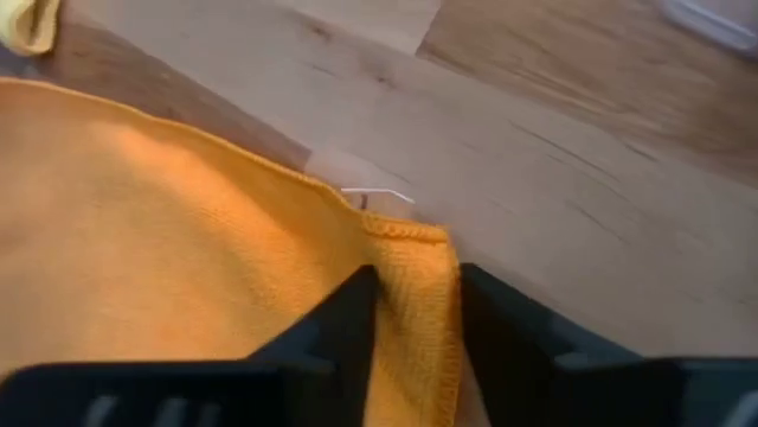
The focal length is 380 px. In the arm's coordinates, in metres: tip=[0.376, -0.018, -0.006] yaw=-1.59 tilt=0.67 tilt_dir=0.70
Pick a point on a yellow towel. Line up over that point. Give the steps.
Yellow towel: pixel (178, 243)
Going straight down, the gripper lands at: (422, 279)
Error right in the image ~ -0.093 m
Error up in the image ~ 0.011 m
Image right, in the arm's axes = (cos(yaw), sin(yaw)) = (cos(-1.59), sin(-1.59)) = (-0.019, -1.000)
Image up, in the arm's axes = (-sin(yaw), cos(yaw)) = (1.000, -0.019)
Move = error right * image right + error up * image up = -0.093 * (-0.019, -1.000) + 0.011 * (1.000, -0.019) = (0.013, 0.093) m
Goal = tip + move = (0.376, -0.018) + (0.013, 0.093) = (0.389, 0.075) m
Length of the move = sqrt(0.013**2 + 0.093**2) = 0.094 m
Lined up to begin with (within 0.02 m)? 0.094 >= 0.02, so no
